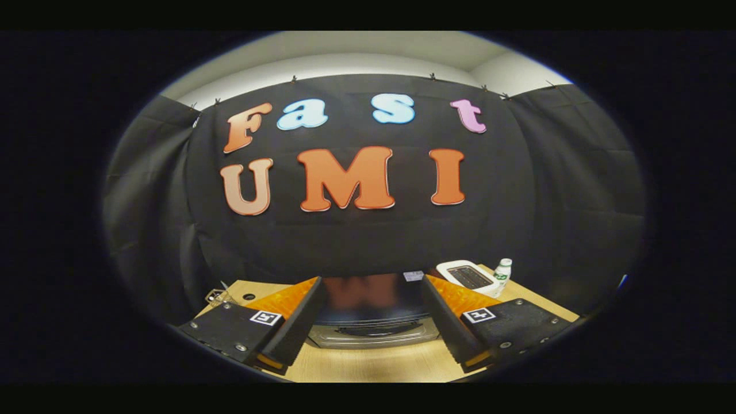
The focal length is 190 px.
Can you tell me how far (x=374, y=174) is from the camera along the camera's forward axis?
0.83m

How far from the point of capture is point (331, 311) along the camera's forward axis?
0.36 m

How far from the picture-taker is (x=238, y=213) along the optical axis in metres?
0.82

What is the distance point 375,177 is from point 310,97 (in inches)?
24.73

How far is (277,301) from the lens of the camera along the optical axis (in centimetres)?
9.9

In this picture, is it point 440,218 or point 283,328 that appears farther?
point 440,218

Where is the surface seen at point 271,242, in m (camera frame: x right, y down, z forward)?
(-0.512, 0.164, 0.847)

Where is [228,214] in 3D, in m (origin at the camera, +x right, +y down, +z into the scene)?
(-0.790, -0.003, 0.814)

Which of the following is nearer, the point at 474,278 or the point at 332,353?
the point at 332,353

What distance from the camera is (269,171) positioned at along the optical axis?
80.7 cm

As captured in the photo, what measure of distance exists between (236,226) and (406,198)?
912mm

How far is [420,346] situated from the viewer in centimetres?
34.8

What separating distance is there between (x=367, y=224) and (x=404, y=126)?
0.57m

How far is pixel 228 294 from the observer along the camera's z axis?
61.6cm

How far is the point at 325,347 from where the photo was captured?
0.33 m

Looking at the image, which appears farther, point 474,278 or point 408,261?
point 408,261

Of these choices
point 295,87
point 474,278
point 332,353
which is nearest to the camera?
point 332,353

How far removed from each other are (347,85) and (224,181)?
0.91 metres

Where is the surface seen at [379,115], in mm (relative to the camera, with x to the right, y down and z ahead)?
(37, -565, 812)

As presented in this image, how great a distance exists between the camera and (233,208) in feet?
2.67

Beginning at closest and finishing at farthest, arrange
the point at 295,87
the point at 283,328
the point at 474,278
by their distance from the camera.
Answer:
the point at 283,328 → the point at 474,278 → the point at 295,87

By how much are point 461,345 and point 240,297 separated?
0.92 metres

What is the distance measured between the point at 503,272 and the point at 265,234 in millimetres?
1055
